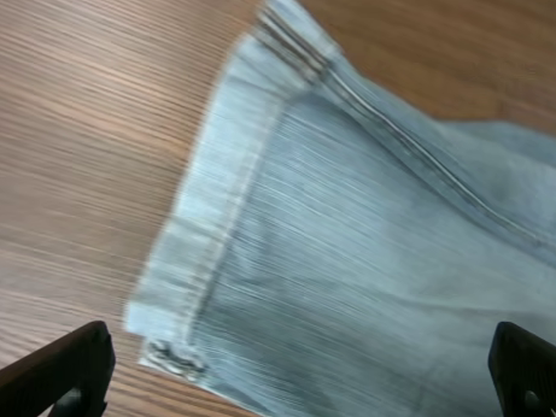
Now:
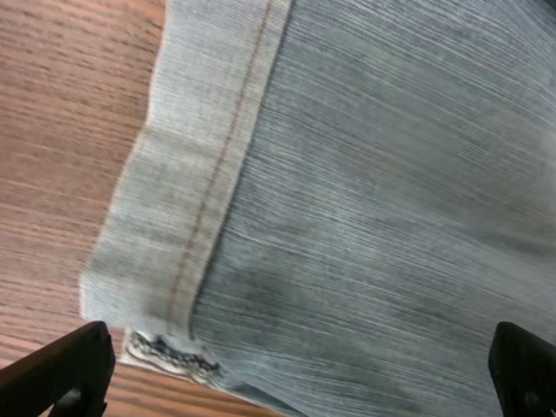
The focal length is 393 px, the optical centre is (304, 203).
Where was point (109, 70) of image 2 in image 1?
[158, 185]
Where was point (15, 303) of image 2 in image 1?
[81, 317]
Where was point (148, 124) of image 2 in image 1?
[175, 215]
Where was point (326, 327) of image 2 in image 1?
[274, 346]
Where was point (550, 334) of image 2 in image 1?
[423, 362]
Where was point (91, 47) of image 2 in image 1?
[149, 173]
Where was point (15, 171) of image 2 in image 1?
[96, 238]
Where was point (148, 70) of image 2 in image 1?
[180, 187]
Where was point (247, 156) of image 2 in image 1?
[232, 237]
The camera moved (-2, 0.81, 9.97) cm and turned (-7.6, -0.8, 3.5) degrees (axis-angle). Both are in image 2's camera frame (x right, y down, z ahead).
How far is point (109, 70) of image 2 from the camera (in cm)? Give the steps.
Match in image 1: (158, 185)
Lens distortion: small
Corrected for the turn = (158, 185) rotated by (7.6, 0.8, -3.5) degrees = (160, 141)
Disparity in y = 141 - 70 = 71 px
Pixels from centre = 141 - 203 = -62 px
Depth = (focal length * move down - pixels from centre * move ahead) / disparity = (393 * 0.81 - (-62) * 9.97) / 71 = (318.33 - (-618.14)) / 71 = 936.47 / 71 = 13.2 cm
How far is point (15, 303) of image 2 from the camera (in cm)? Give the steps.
Match in image 1: (81, 317)
Lens distortion: small
Corrected for the turn = (81, 317) rotated by (7.6, 0.8, -3.5) degrees = (100, 274)
Disparity in x = 100 - 15 = 85 px
Pixels from centre = 100 - 304 = -204 px
Depth = (focal length * move right - pixels from centre * move ahead) / disparity = (393 * (-2) - (-204) * 9.97) / 85 = (-786 - (-2033.88)) / 85 = 1247.88 / 85 = 14.7 cm
